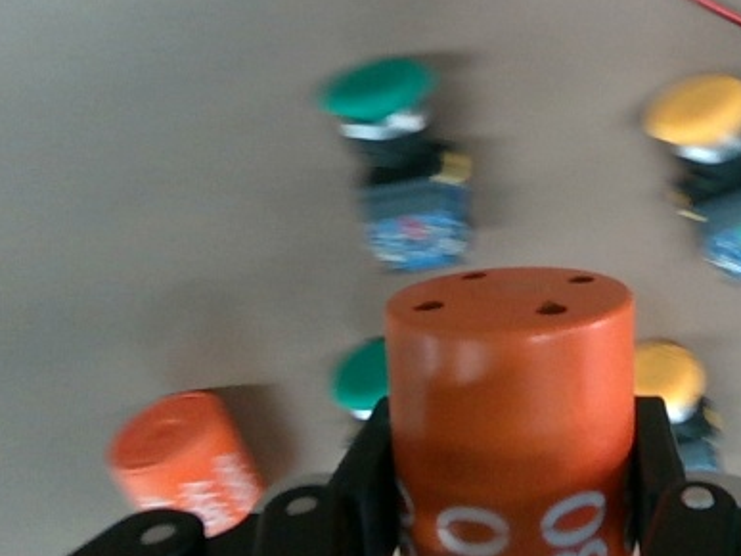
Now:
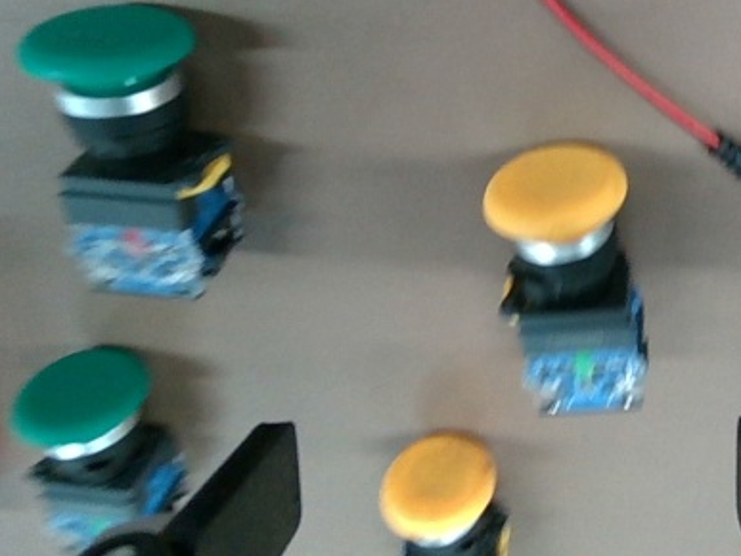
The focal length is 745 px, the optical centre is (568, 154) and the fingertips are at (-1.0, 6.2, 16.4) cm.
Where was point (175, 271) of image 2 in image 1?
[446, 243]
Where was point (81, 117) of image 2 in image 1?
[372, 140]
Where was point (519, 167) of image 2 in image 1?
[671, 100]
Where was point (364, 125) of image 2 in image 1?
[552, 107]
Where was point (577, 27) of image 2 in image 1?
out of view
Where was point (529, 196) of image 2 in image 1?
[687, 115]
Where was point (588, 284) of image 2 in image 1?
out of view
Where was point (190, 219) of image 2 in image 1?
[452, 203]
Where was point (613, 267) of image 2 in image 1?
out of view
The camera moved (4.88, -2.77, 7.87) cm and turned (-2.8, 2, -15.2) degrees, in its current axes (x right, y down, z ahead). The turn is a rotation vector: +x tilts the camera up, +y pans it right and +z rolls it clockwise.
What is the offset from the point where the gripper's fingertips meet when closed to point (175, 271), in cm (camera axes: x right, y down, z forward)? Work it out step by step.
Match in image 1: (446, 243)
Lens distortion: small
With the camera's turn undone = (446, 243) rotated by (2.8, -2, 15.2) degrees = (406, 169)
Shift in x = 406 − 175 = 231 px
Pixels from centre = 406 − 568 = -162 px
Depth = (focal length × move right − pixels from centre × move ahead) / shift = (745 × 4.88 − (-162) × 7.87) / 231 = (3635.6 − (-1274.94)) / 231 = 4910.54 / 231 = 21.3 cm
Right of the camera ≈ -11.4 cm
Down from the camera ≈ 3.4 cm
From the fingertips = (right, down, depth) − fingertips = (-11.4, 3.4, 21.3) − (-1.0, 6.2, 16.4) = (-10.4, -2.8, 4.9) cm
If I closed now, would that point be between the fingertips? no
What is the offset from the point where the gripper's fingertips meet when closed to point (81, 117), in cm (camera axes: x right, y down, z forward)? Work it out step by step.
Match in image 1: (372, 140)
Lens distortion: small
With the camera's turn undone = (372, 140) rotated by (2.8, -2, 15.2) degrees = (359, 49)
Shift in x = 359 − 81 = 278 px
Pixels from centre = 359 − 568 = -209 px
Depth = (focal length × move right − pixels from centre × move ahead) / shift = (745 × 4.88 − (-209) × 7.87) / 278 = (3635.6 − (-1644.83)) / 278 = 5280.43 / 278 = 19.0 cm
Right of the camera ≈ -12.6 cm
Down from the camera ≈ -0.9 cm
From the fingertips = (right, down, depth) − fingertips = (-12.6, -0.9, 19.0) − (-1.0, 6.2, 16.4) = (-11.6, -7.1, 2.6) cm
If I closed now, would that point be between the fingertips? no
